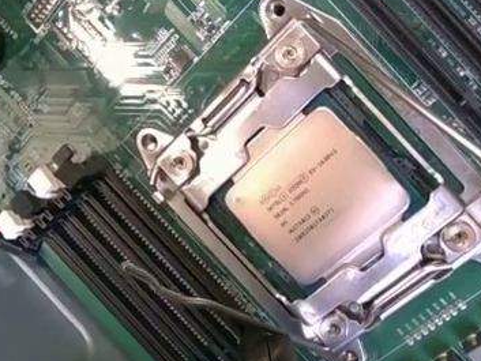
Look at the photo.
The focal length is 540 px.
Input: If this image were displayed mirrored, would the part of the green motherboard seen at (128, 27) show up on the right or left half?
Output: right
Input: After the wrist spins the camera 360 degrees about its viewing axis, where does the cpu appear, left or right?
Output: right
